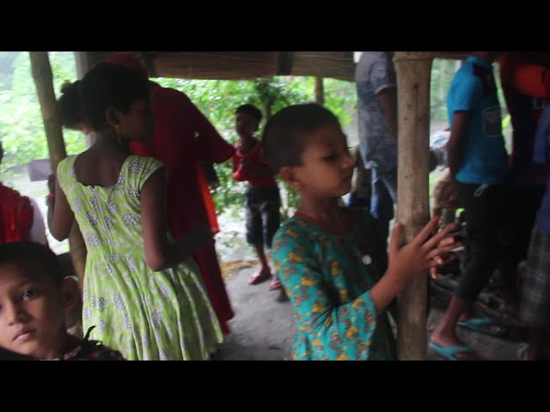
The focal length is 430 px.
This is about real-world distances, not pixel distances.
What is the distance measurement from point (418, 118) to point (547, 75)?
3.58ft

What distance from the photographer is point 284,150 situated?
112cm

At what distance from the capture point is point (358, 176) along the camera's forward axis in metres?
3.28

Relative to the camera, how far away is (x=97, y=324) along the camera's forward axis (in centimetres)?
148

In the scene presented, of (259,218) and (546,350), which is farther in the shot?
(259,218)

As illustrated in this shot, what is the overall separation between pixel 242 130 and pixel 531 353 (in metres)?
2.27

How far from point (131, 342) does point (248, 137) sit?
6.80 feet

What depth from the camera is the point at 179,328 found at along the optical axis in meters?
1.54

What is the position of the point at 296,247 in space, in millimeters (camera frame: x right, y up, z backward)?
(52, -102, -1058)

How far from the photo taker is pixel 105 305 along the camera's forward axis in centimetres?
148

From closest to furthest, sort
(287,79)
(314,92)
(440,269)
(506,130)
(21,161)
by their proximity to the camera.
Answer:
(21,161)
(440,269)
(314,92)
(287,79)
(506,130)

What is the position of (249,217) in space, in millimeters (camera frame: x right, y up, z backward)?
(-207, -95, -3510)

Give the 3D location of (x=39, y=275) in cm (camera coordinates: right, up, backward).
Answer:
(-51, -15, -94)

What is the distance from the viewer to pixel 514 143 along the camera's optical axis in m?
2.37

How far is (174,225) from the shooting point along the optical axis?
2.12 metres

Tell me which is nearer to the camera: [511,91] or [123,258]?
[123,258]

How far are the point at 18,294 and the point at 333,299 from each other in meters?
0.71

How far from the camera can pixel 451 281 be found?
10.2 feet

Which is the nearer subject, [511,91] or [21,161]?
[21,161]

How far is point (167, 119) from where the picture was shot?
6.52 ft

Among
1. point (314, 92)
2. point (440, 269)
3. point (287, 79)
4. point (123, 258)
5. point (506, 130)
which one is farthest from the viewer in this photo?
point (506, 130)

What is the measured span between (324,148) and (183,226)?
1248 millimetres

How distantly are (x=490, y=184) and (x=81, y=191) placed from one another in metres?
1.91
